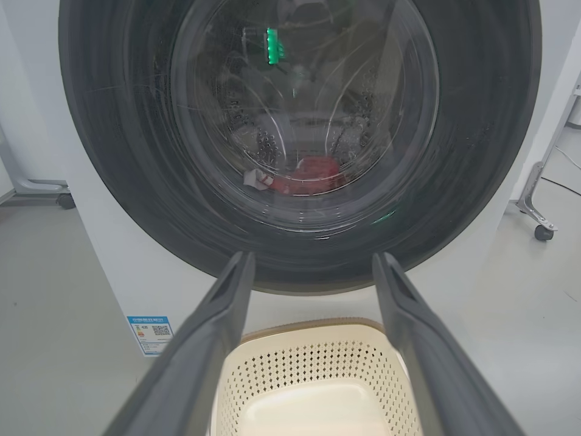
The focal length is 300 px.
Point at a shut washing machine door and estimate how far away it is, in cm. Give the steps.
Location: (111, 150)
Opposite edges: (84, 146), (514, 146)
Size in pixels = 514 - 84 = 430 px
True size ≈ 44.0 cm
Depth = focal length * true size / size in pixels = 300 * 44.0 / 430 = 30.7 cm
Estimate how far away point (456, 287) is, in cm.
48.6
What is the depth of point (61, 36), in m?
0.23
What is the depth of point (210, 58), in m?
0.32
